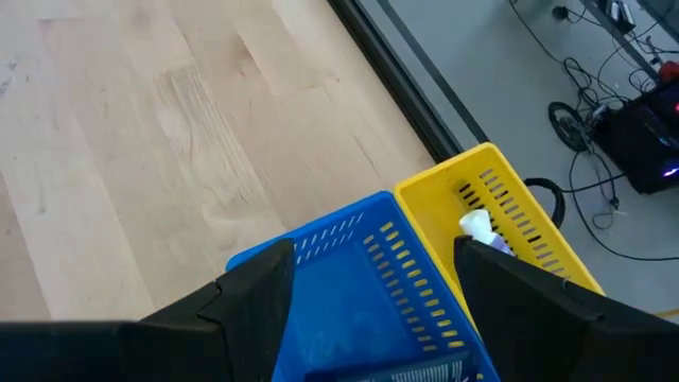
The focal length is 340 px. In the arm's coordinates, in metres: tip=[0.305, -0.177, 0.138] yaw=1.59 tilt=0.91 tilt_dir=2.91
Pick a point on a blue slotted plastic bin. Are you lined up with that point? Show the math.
Blue slotted plastic bin: pixel (376, 312)
Spot straight below the gripper: (294, 318)
Offset right in the image ≈ 0.057 m
Offset up in the image ≈ 0.006 m
Image right, in the arm's axes = (cos(yaw), sin(yaw)) = (cos(1.59), sin(1.59)) = (-0.019, 1.000)
Image up, in the arm's axes = (-sin(yaw), cos(yaw)) = (-1.000, -0.019)
Move = offset right × image right + offset up × image up = 0.057 × (-0.019, 1.000) + 0.006 × (-1.000, -0.019) = (-0.007, 0.057) m
Target = tip + move = (0.305, -0.177) + (-0.007, 0.057) = (0.298, -0.120) m
Length of the move = √((-0.007)² + 0.057²) = 0.057 m
Lined up (within 0.02 m)? 0.057 ≥ 0.02, so no
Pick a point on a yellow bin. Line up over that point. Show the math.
Yellow bin: pixel (474, 181)
Spot straight below the gripper: (294, 318)
Offset right in the image ≈ 0.141 m
Offset up in the image ≈ 0.111 m
Image right, in the arm's axes = (cos(yaw), sin(yaw)) = (cos(1.59), sin(1.59)) = (-0.019, 1.000)
Image up, in the arm's axes = (-sin(yaw), cos(yaw)) = (-1.000, -0.019)
Move = offset right × image right + offset up × image up = 0.141 × (-0.019, 1.000) + 0.111 × (-1.000, -0.019) = (-0.114, 0.139) m
Target = tip + move = (0.305, -0.177) + (-0.114, 0.139) = (0.191, -0.038) m
Length of the move = √((-0.114)² + 0.139²) = 0.180 m
Lined up before the move (within 0.02 m)? 0.180 ≥ 0.02, so no
